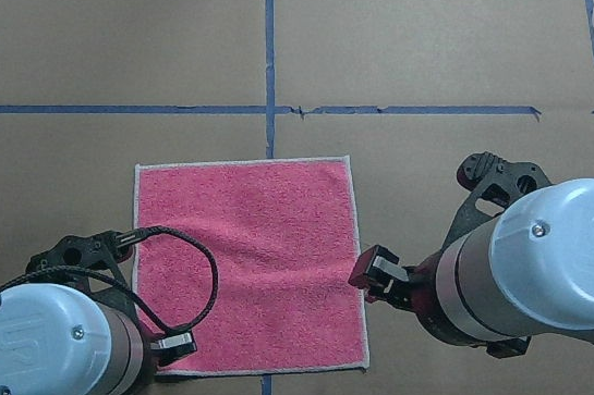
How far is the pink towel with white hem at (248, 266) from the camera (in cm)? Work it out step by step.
True size ≈ 24.0 cm
Endpoints: (246, 159), (251, 373)
Size in the image = √((251 − 246)² + (373 − 159)²) = 214 px
Focal length ≈ 760 px
Depth = focal length × true size / size in the image = 760 × 24.0 / 214 = 85.2 cm
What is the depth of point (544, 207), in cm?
38.5
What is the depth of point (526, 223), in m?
0.388
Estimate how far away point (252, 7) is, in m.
0.946
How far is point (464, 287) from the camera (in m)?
0.468
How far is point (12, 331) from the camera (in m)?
0.453
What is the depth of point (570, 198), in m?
0.383
